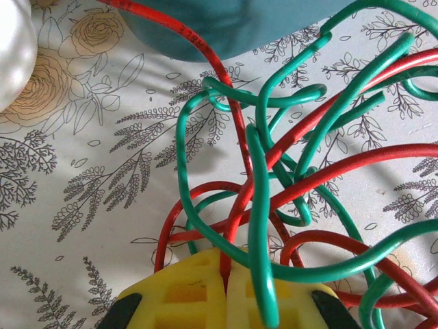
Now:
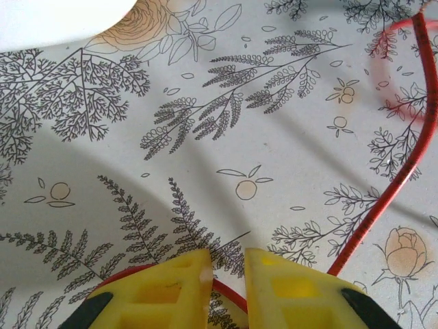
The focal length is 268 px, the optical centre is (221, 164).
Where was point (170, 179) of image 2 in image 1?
[85, 258]
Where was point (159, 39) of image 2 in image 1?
[63, 107]
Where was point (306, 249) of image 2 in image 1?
hidden
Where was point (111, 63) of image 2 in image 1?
[16, 142]
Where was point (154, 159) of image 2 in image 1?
[67, 239]
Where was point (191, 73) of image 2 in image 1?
[98, 139]
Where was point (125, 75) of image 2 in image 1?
[31, 153]
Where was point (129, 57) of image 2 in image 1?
[34, 133]
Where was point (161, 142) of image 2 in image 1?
[72, 220]
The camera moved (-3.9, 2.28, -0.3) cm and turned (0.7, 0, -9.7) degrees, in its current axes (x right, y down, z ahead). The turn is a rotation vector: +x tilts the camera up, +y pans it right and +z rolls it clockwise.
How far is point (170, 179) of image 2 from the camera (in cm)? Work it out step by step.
Same point in image 1: (85, 258)
Lens distortion: small
With the camera's turn undone = (85, 258) rotated by (-0.7, 0, 9.7) degrees = (70, 237)
Shift in x = 70 - 170 = -100 px
Pixels from centre = 70 - 221 = -151 px
Depth = (focal length * move right - pixels from centre * move ahead) / shift = (268 * (-3.9) - (-151) * (-0.3)) / (-100) = (-1045.2 - 45.3) / (-100) = -1090.5 / (-100) = 10.9 cm
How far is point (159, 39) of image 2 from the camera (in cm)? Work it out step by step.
Same point in image 1: (63, 107)
Lens distortion: small
With the camera's turn undone = (63, 107) rotated by (-0.7, 0, 9.7) degrees = (75, 85)
Shift in x = 75 - 159 = -84 px
Pixels from centre = 75 - 221 = -146 px
Depth = (focal length * move right - pixels from centre * move ahead) / shift = (268 * (-3.9) - (-146) * (-0.3)) / (-84) = (-1045.2 - 43.8) / (-84) = -1089 / (-84) = 13.0 cm
